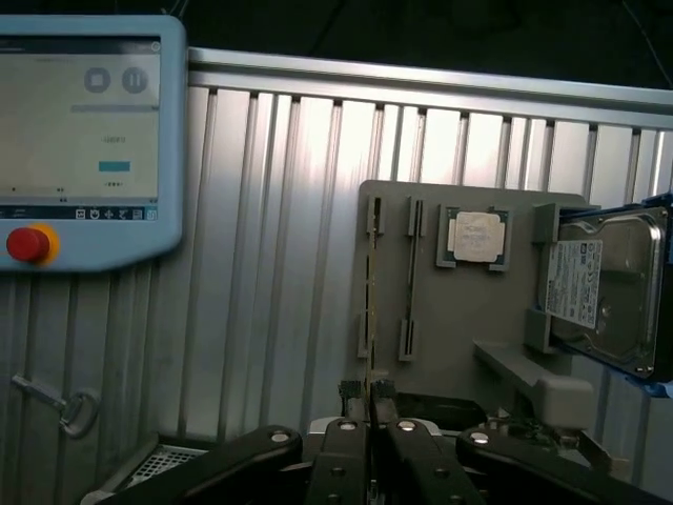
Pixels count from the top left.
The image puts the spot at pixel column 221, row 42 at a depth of 47.2 inches.
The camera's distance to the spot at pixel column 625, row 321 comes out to 10.0 inches.
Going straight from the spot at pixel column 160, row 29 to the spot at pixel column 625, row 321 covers 16.7 inches.
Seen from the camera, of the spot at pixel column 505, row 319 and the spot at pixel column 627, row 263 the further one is the spot at pixel column 505, row 319.
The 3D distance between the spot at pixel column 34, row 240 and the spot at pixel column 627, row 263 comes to 17.4 inches.
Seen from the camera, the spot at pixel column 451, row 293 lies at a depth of 14.9 inches.
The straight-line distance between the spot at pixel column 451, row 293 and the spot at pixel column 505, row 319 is 2.2 inches.
